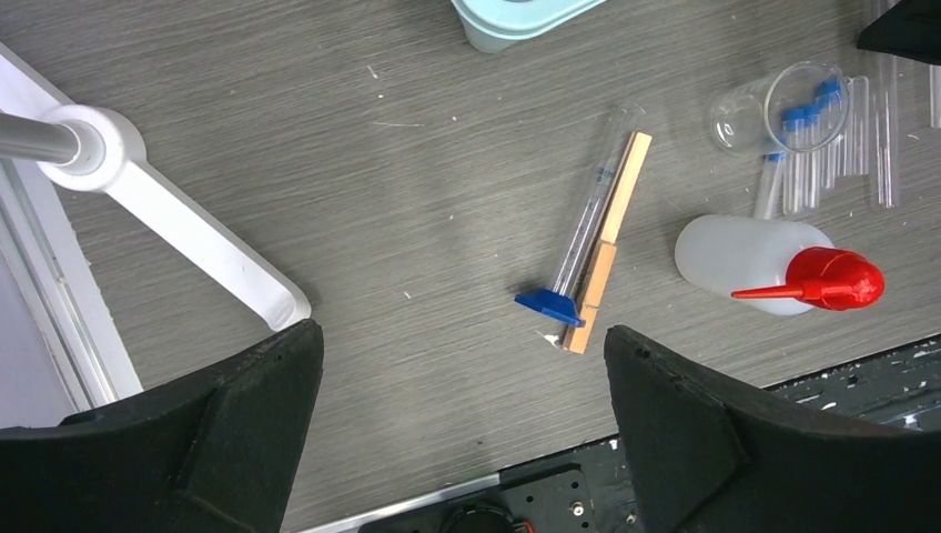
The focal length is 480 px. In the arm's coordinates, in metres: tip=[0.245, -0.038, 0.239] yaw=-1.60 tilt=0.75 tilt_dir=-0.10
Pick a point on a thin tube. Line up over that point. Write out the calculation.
Thin tube: pixel (586, 222)
Where the gripper would land: (446, 255)
Offset right in the picture ≈ 0.108 m
Offset up in the picture ≈ 0.025 m
Picture right, in the arm's axes = (cos(yaw), sin(yaw)) = (cos(-1.60), sin(-1.60)) = (-0.029, -1.000)
Picture up, in the arm's axes = (-sin(yaw), cos(yaw)) = (1.000, -0.029)
Move = offset right × picture right + offset up × picture up = 0.108 × (-0.029, -1.000) + 0.025 × (1.000, -0.029) = (0.022, -0.109) m
Target = tip + move = (0.245, -0.038) + (0.022, -0.109) = (0.267, -0.147) m
Length of the move = √(0.022² + (-0.109)²) = 0.111 m
Lined up to begin with (within 0.02 m)? 0.111 ≥ 0.02, so no
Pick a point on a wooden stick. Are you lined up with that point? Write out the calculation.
Wooden stick: pixel (617, 200)
Where the gripper would land: (446, 255)
Offset right in the picture ≈ 0.131 m
Offset up in the picture ≈ 0.043 m
Picture right, in the arm's axes = (cos(yaw), sin(yaw)) = (cos(-1.60), sin(-1.60)) = (-0.029, -1.000)
Picture up, in the arm's axes = (-sin(yaw), cos(yaw)) = (1.000, -0.029)
Move = offset right × picture right + offset up × picture up = 0.131 × (-0.029, -1.000) + 0.043 × (1.000, -0.029) = (0.039, -0.132) m
Target = tip + move = (0.245, -0.038) + (0.039, -0.132) = (0.284, -0.170) m
Length of the move = √(0.039² + (-0.132)²) = 0.138 m
Lined up (within 0.02 m)? 0.138 ≥ 0.02, so no
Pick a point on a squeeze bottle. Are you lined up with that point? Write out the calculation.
Squeeze bottle: pixel (744, 253)
Where the gripper would land: (446, 255)
Offset right in the picture ≈ 0.188 m
Offset up in the picture ≈ 0.008 m
Picture right, in the arm's axes = (cos(yaw), sin(yaw)) = (cos(-1.60), sin(-1.60)) = (-0.029, -1.000)
Picture up, in the arm's axes = (-sin(yaw), cos(yaw)) = (1.000, -0.029)
Move = offset right × picture right + offset up × picture up = 0.188 × (-0.029, -1.000) + 0.008 × (1.000, -0.029) = (0.003, -0.188) m
Target = tip + move = (0.245, -0.038) + (0.003, -0.188) = (0.248, -0.226) m
Length of the move = √(0.003² + (-0.188)²) = 0.188 m
Lined up (within 0.02 m)? 0.188 ≥ 0.02, so no
